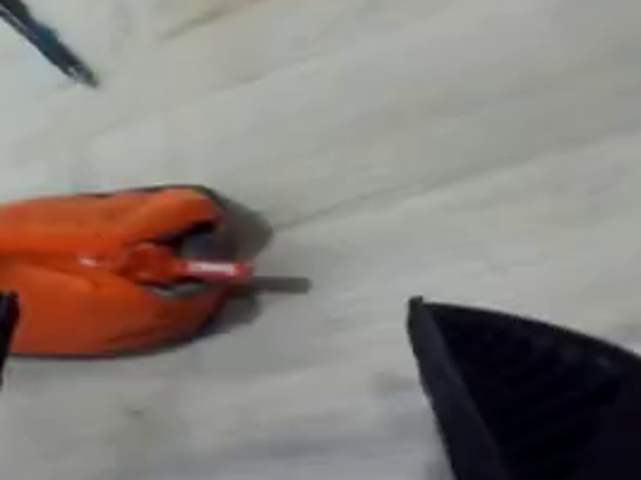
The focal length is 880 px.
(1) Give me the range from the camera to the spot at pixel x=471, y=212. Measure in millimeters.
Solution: The camera is 420 mm from the spot at pixel x=471, y=212.
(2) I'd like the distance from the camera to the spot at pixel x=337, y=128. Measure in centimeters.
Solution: Around 45.7 cm.
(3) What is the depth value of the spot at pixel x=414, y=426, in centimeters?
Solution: The depth is 40.9 cm.
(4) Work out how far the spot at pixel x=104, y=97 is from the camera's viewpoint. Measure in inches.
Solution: Roughly 20.7 in.
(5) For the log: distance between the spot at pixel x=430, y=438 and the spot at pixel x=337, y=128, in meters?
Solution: I get 0.161 m.
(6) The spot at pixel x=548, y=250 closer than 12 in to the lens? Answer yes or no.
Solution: no
